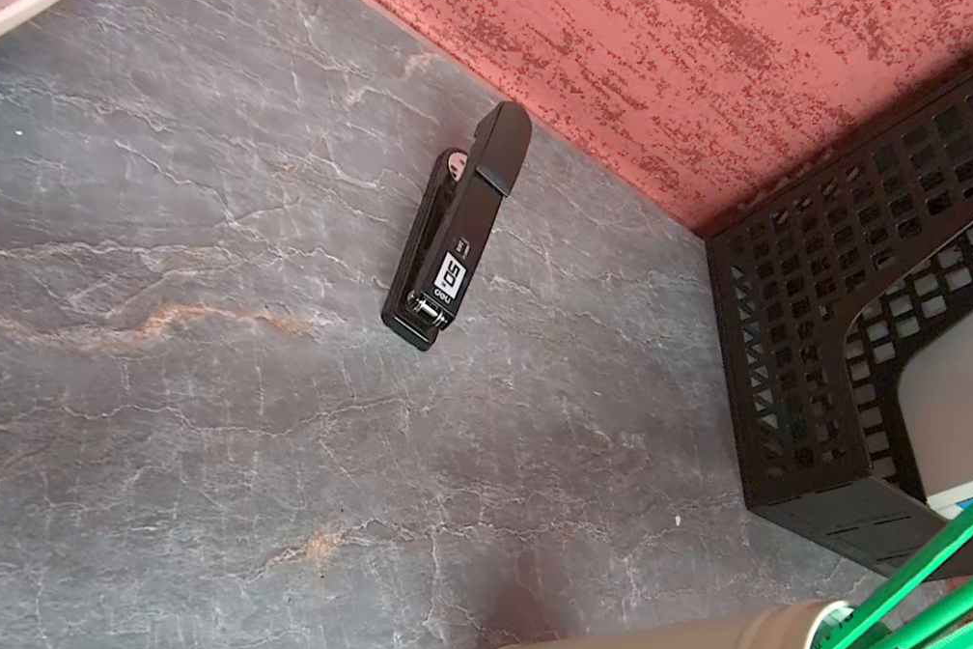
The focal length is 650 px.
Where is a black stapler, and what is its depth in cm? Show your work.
Pixel: (475, 176)
Endpoints: (402, 338), (506, 101)
Size in the image = √((506 − 402)² + (338 − 101)²) = 259 px
Real size ≈ 14.9 cm
Depth = focal length × real size ÷ size in the image = 650 × 14.9 ÷ 259 = 37.4 cm
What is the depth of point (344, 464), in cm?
30.5
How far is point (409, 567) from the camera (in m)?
0.306
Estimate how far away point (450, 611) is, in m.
0.311
